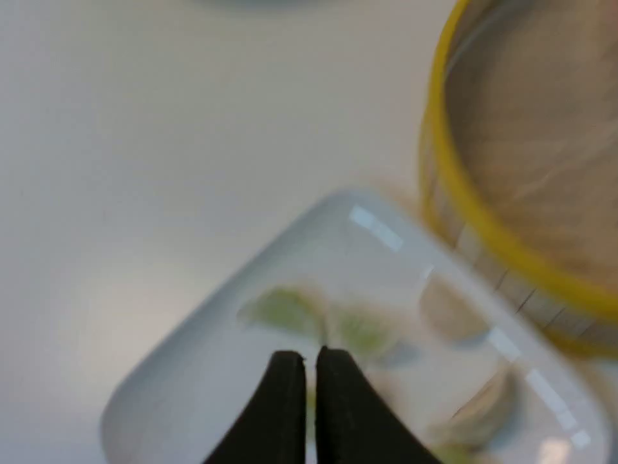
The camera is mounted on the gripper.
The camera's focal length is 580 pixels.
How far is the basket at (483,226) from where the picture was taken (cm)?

Approximately 33.9 cm.

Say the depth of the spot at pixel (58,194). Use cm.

Estimated at 47.2 cm.

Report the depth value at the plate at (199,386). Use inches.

Somewhere near 15.3 in.

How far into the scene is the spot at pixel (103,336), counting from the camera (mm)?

Depth: 419 mm.

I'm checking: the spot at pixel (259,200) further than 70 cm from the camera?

no

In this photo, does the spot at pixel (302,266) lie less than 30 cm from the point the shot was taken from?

no

